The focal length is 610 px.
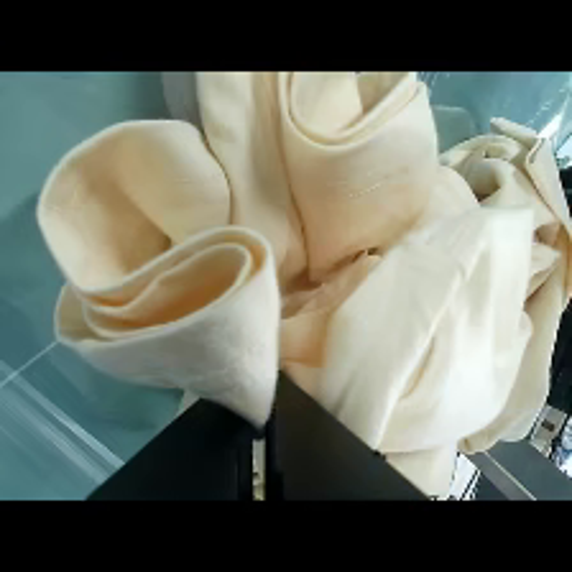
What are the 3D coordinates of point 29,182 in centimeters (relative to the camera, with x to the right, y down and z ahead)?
(-5.6, -2.7, 14.4)

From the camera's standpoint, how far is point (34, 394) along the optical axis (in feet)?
0.566

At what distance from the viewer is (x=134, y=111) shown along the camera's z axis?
0.159 metres

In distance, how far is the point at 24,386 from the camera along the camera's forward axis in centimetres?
16.8

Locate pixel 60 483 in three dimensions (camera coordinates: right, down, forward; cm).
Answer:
(-6.6, 6.0, 19.7)

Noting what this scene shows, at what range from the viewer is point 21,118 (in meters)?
0.137

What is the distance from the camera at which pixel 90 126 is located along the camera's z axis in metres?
0.150

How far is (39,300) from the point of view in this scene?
0.160m

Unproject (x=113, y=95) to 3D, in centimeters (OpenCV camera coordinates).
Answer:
(-3.8, -5.0, 15.3)

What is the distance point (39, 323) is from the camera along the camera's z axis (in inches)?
6.45

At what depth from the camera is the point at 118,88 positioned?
0.153 m

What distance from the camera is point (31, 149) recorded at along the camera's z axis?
0.141 meters
